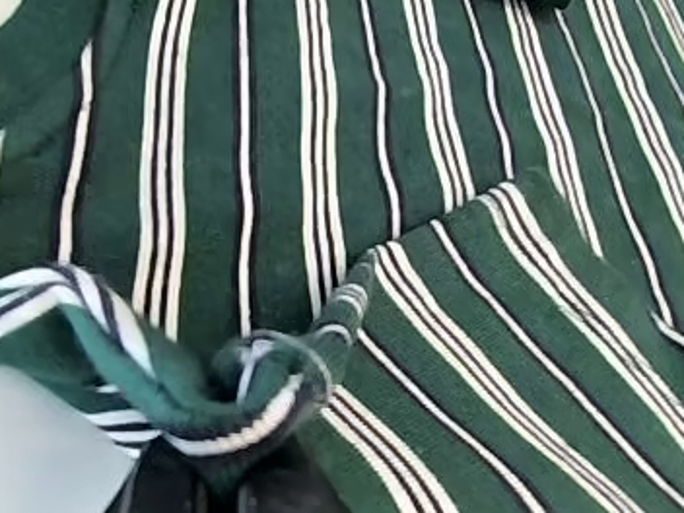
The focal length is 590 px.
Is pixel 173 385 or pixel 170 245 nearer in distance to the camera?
pixel 173 385

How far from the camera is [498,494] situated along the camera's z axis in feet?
0.38

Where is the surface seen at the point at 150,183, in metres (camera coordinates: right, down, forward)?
(-0.041, -0.016, 0.126)

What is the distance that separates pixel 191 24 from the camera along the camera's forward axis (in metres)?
0.16

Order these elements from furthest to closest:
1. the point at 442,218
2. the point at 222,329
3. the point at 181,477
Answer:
the point at 442,218 > the point at 222,329 > the point at 181,477

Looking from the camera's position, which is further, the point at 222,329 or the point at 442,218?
the point at 442,218

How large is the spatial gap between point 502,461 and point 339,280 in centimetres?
5.1

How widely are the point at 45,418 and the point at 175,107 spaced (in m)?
0.08

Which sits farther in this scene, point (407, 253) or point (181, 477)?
point (407, 253)

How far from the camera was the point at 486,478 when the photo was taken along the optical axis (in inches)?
4.61

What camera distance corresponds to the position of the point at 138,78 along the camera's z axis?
14.1 cm

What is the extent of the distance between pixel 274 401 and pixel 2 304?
48 millimetres

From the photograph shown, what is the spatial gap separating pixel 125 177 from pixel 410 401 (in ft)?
0.25

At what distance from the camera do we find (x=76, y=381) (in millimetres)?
85

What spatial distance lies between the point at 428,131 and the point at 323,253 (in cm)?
5.6

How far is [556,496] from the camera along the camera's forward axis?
12.2 cm

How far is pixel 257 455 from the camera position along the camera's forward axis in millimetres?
70

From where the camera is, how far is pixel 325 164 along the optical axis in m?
0.15

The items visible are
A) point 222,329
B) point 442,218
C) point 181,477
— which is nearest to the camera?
point 181,477

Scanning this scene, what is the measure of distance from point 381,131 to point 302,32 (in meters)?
0.04

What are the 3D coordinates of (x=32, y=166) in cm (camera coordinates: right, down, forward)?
(-6.2, -1.8, 11.5)

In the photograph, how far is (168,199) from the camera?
0.13 m

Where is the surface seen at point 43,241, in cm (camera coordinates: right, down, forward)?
(-5.6, -0.3, 10.7)
